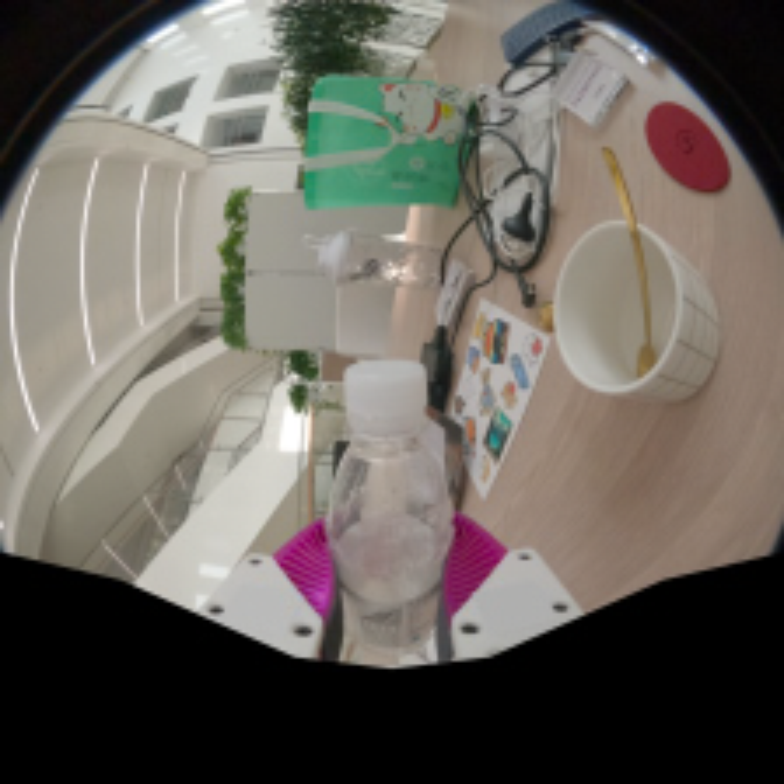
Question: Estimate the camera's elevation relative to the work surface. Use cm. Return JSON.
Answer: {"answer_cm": 19.4}

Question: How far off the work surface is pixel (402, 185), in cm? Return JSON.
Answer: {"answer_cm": 9.3}

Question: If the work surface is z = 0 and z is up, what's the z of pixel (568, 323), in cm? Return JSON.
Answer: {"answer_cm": 7.2}

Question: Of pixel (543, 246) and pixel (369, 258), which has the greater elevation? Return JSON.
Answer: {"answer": "pixel (369, 258)"}

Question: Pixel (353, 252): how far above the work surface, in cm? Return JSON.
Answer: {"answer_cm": 15.4}

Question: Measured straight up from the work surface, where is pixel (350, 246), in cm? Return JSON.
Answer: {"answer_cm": 15.9}

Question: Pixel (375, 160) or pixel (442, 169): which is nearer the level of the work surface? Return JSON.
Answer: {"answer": "pixel (442, 169)"}

